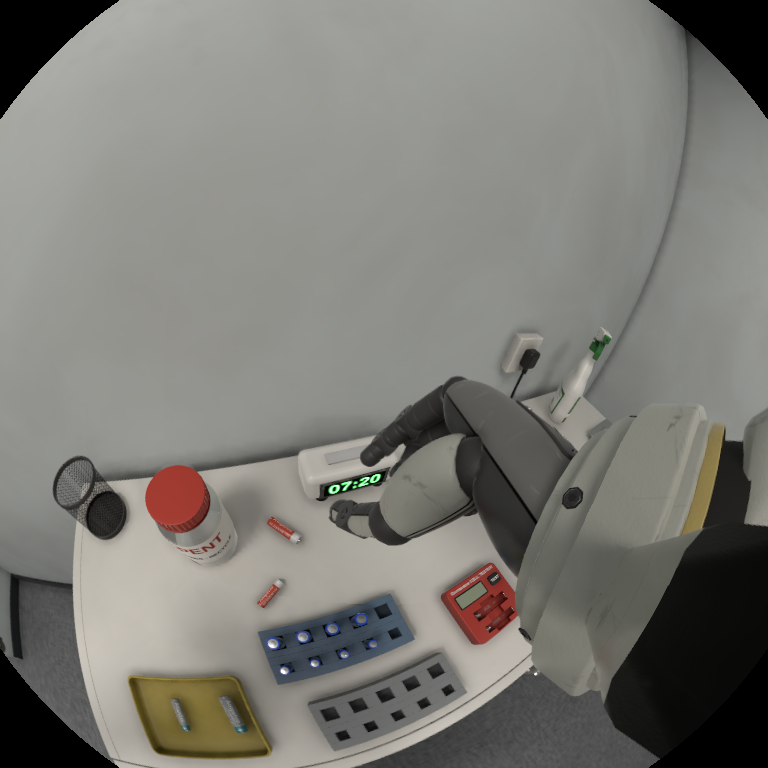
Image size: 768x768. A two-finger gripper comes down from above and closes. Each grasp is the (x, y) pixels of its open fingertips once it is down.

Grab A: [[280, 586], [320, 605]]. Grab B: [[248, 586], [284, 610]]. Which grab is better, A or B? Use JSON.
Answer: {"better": "B", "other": "finger_hits_object"}

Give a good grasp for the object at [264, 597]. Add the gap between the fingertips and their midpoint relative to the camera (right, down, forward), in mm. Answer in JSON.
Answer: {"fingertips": [[255, 581], [286, 609]], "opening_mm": 52, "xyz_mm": [-136, 254, 251]}

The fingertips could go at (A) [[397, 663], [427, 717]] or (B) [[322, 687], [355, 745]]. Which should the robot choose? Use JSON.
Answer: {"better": "A", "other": "off_balance"}

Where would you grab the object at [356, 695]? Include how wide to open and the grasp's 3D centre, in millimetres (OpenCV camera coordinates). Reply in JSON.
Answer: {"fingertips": [[371, 673], [405, 729]], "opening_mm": 90, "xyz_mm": [5, 352, 164]}

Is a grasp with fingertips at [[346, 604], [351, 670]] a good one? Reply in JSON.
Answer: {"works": true}

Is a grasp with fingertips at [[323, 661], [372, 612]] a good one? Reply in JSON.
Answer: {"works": false, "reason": "too_narrow"}

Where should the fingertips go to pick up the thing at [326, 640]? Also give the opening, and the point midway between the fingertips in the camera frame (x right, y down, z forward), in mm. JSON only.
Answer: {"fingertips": [[322, 608], [352, 672]], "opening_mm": 90, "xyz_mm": [-54, 293, 222]}

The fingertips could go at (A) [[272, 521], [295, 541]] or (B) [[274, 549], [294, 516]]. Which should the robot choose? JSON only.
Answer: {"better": "B", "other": "too_narrow"}

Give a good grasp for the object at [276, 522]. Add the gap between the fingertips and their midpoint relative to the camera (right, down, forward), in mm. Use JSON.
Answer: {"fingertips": [[276, 541], [291, 522]], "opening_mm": 35, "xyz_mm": [-133, 198, 323]}

